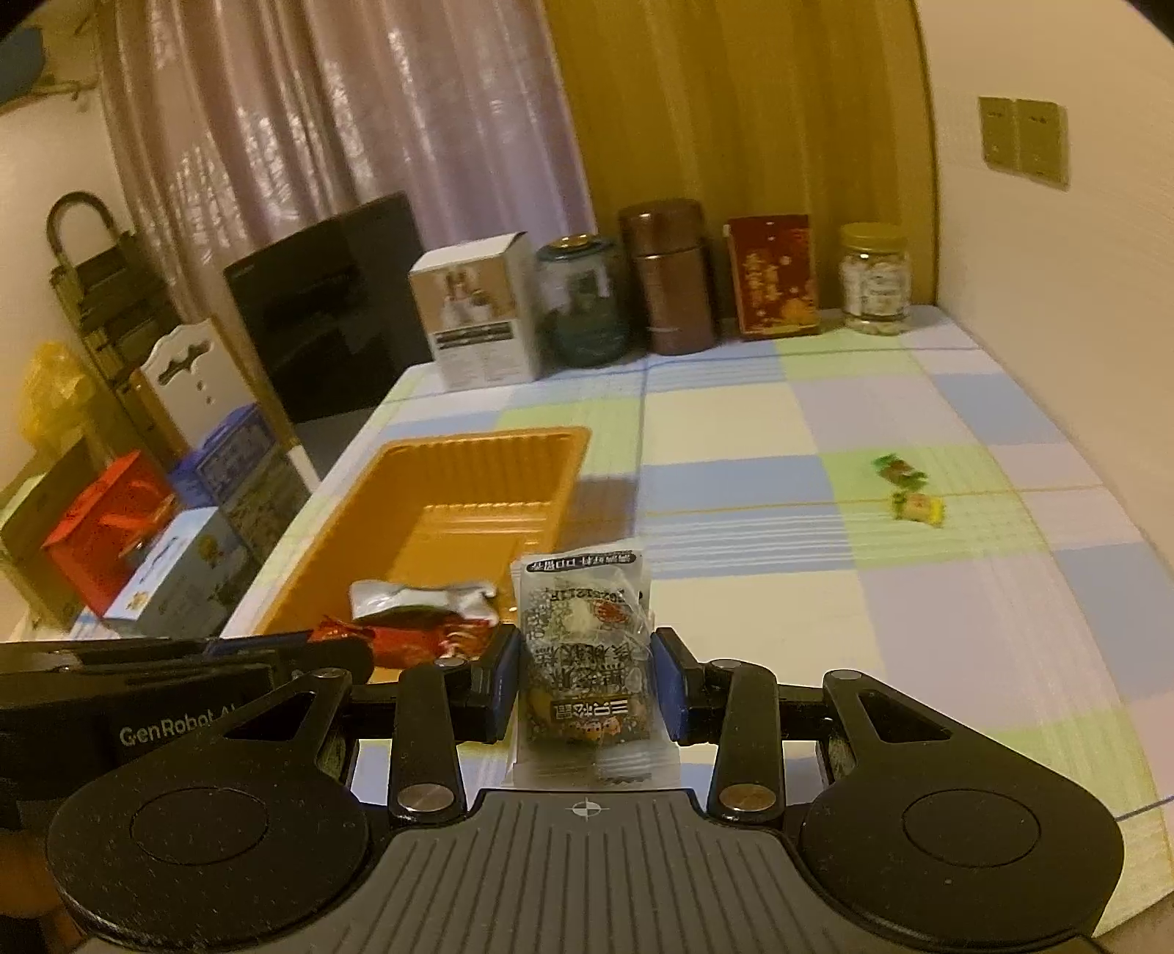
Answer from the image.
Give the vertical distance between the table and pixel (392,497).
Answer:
Its height is 1.4 inches.
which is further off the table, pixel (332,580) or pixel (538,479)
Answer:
Pixel (332,580) is higher.
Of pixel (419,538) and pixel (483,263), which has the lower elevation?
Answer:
It's pixel (419,538).
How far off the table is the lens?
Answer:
The camera is at 11.8 inches.
